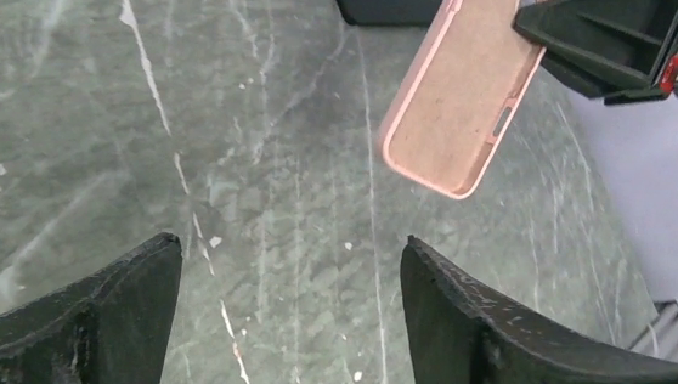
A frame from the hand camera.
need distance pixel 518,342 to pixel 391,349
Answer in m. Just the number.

0.342

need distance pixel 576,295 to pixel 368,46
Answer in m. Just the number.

0.361

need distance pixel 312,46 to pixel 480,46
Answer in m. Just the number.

0.192

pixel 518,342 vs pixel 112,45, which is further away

pixel 112,45

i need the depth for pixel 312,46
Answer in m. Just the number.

0.449

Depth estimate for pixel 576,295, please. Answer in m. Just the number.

0.598

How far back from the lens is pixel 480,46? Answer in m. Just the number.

0.291

